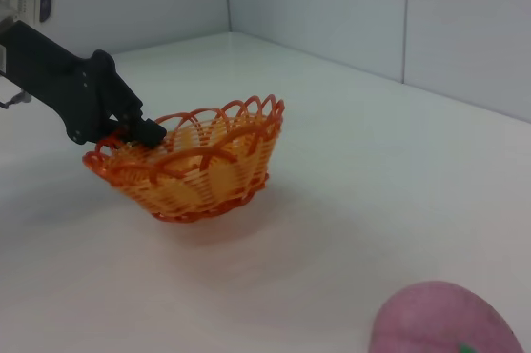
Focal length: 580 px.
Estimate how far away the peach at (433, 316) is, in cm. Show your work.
True size ≈ 5.2 cm
Edges: (376, 316), (501, 316)
Size in pixels = 501 - 376 = 125 px
Distance from the camera = focal length · true size / size in pixels = 580 · 5.2 / 125 = 24.1 cm
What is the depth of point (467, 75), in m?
0.577
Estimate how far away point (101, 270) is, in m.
0.371
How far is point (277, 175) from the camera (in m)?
0.473
